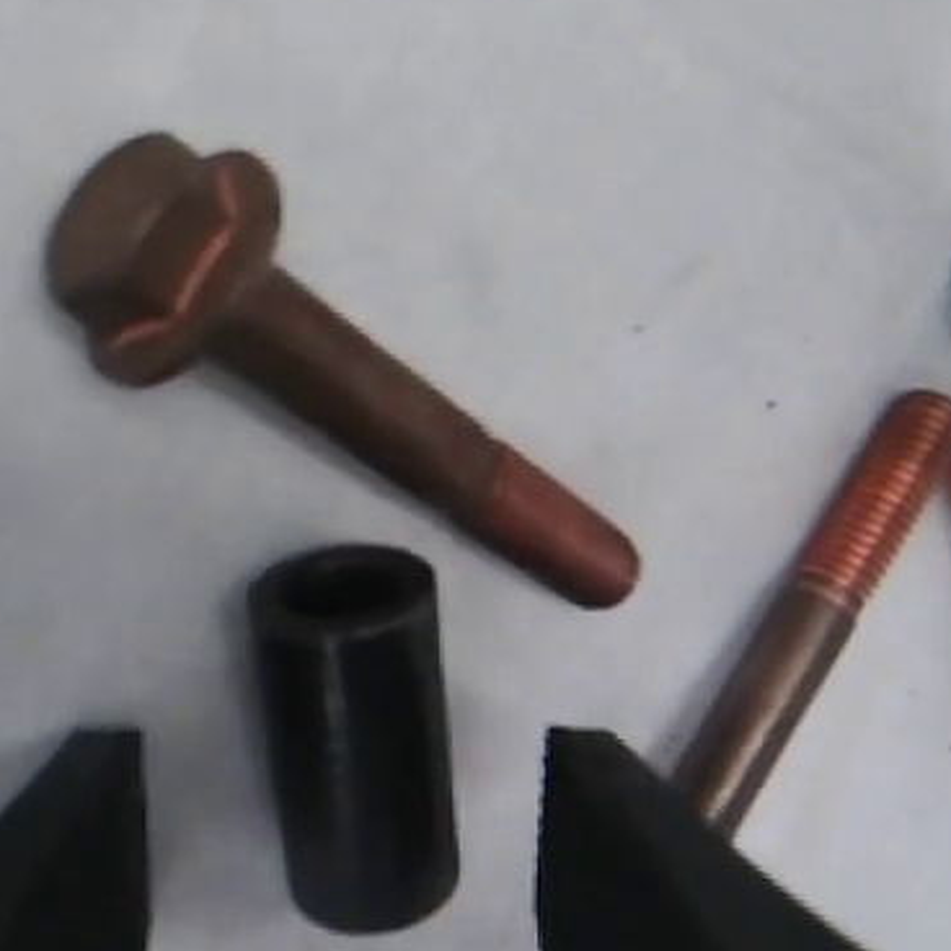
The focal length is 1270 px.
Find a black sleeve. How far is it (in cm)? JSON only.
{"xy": [355, 737], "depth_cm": 11.1}
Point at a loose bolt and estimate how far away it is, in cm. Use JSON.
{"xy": [329, 373], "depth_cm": 10.4}
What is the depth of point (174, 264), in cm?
9.2
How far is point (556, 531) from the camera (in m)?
0.124
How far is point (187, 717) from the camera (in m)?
0.121
